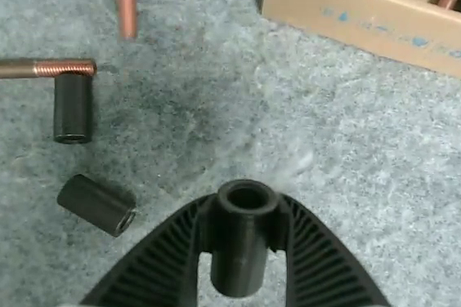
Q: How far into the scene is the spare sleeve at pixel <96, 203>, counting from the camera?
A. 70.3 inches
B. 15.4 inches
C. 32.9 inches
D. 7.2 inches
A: D. 7.2 inches
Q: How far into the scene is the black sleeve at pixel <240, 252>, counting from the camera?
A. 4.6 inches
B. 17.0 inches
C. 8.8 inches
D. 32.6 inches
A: A. 4.6 inches
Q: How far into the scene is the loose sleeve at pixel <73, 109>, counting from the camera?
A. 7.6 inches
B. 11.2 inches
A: A. 7.6 inches
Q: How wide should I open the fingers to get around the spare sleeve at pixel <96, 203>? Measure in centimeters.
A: 1.8 centimeters
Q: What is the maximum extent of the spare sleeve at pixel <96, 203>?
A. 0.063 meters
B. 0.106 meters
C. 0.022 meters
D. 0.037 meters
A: D. 0.037 meters
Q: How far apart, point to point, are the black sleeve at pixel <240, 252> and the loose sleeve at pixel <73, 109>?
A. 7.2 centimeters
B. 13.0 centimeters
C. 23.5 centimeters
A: B. 13.0 centimeters
